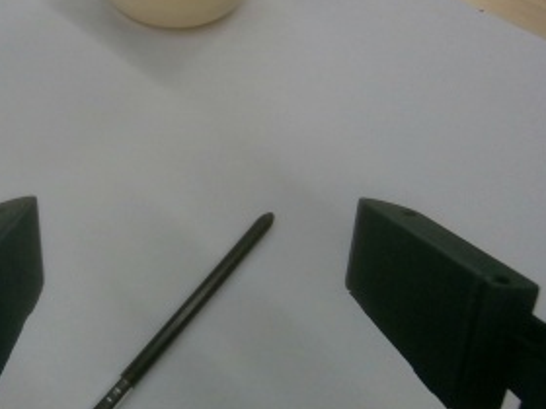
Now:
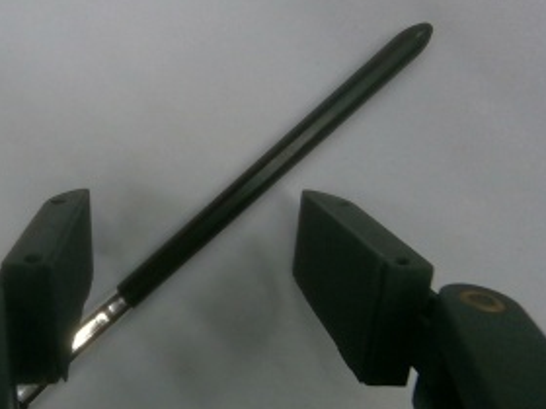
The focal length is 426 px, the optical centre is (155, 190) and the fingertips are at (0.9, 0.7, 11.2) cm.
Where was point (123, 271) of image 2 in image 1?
[130, 357]
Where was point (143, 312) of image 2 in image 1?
[145, 386]
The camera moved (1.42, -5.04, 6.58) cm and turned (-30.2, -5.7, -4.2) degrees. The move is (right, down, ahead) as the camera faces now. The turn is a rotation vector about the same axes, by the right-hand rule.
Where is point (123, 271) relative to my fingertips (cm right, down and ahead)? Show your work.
Match in image 1: (130, 357)
Lens distortion: small
With the camera's turn undone = (130, 357) rotated by (30.2, 5.7, 4.2) degrees = (170, 123)
Parallax in y = 123 - 271 = -148 px
Pixels from centre = 123 - 190 = -67 px
Depth = (focal length × move down - pixels from centre × move ahead) / parallax = (426 × (-5.04) - (-67) × 6.58) / (-148) = (-2147.04 - (-440.86)) / (-148) = -1706.18 / (-148) = 11.5 cm
Right of the camera = (x - centre x) × depth / focal length = (123 - 155) × 11.5 / 426 = -0.9 cm
Down from the camera = (y - centre y) × depth / focal length = (271 - 190) × 11.5 / 426 = 2.2 cm
Offset = (right, down, depth) - fingertips = (-0.9, 2.2, 11.5) - (0.9, 0.7, 11.2) = (-1.8, 1.5, 0.3) cm
Between the fingers? maybe
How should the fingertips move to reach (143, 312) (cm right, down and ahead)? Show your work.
Match in image 1: (145, 386)
Lens distortion: small
With the camera's turn undone = (145, 386) rotated by (30.2, 5.7, 4.2) degrees = (182, 150)
Parallax in y = 150 - 312 = -162 px
Pixels from centre = 150 - 190 = -40 px
Depth = (focal length × move down - pixels from centre × move ahead) / parallax = (426 × (-5.04) - (-40) × 6.58) / (-162) = (-2147.04 - (-263.2)) / (-162) = -1883.84 / (-162) = 11.6 cm
Right of the camera = (x - centre x) × depth / focal length = (143 - 155) × 11.6 / 426 = -0.3 cm
Down from the camera = (y - centre y) × depth / focal length = (312 - 190) × 11.6 / 426 = 3.3 cm
Offset = (right, down, depth) - fingertips = (-0.3, 3.3, 11.6) - (0.9, 0.7, 11.2) = (-1.2, 2.6, 0.4) cm
Between the fingers? no
